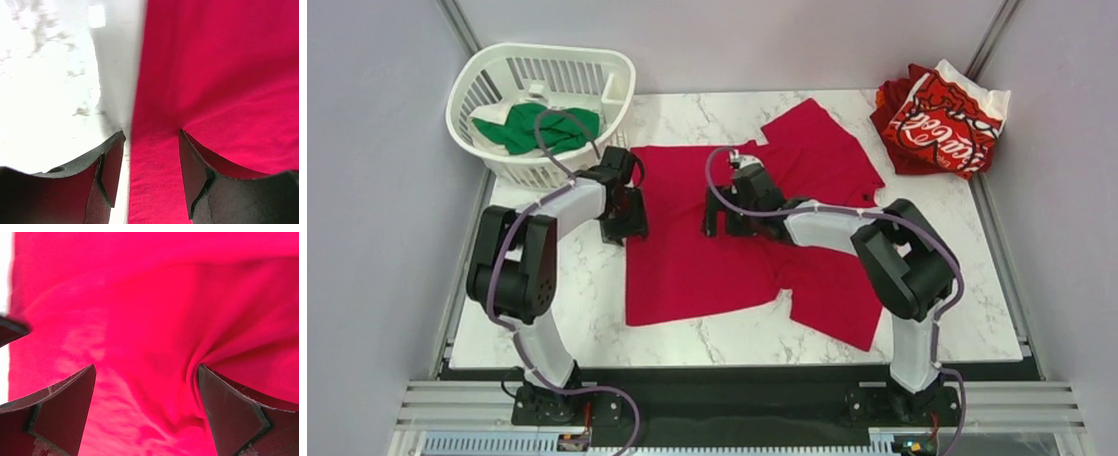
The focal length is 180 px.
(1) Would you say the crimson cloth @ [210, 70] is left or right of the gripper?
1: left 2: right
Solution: 2
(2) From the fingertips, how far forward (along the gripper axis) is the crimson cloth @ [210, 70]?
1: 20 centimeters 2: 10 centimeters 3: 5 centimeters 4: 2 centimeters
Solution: 4
